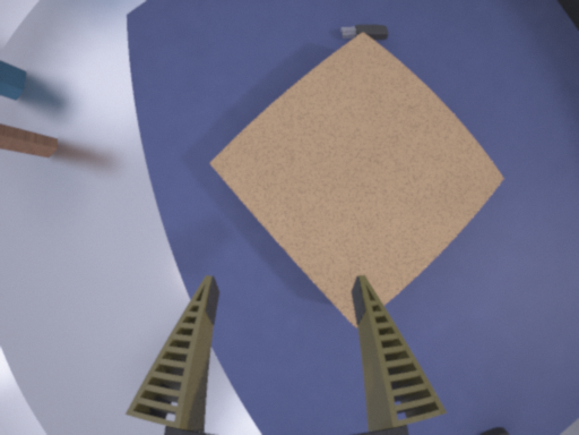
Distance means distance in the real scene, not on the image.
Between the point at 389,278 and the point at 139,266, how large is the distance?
1.25 metres

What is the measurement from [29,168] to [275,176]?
2.37m

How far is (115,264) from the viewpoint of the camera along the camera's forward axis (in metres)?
1.14

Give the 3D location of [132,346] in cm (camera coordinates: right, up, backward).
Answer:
(-86.5, -70.9, -113.4)

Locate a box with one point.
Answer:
[360,172]

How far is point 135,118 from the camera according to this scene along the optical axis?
1120 mm

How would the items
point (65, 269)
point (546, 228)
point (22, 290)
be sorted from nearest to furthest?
point (546, 228) → point (65, 269) → point (22, 290)

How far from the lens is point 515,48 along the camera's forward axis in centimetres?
19.4

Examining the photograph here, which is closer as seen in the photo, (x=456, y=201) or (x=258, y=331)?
(x=456, y=201)

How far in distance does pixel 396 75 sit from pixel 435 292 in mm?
201

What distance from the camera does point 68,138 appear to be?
121.4cm

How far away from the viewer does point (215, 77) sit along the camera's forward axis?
0.25 meters

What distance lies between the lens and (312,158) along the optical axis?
19.0cm

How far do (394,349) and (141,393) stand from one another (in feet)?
0.35

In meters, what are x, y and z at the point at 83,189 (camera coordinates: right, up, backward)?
(-1.206, 0.162, -1.180)

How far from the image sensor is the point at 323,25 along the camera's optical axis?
232 mm

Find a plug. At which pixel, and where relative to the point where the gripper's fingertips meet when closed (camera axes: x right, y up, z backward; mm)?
(371, 31), offset (87, 228, -73)

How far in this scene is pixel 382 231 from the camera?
182mm

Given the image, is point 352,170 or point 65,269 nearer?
point 352,170
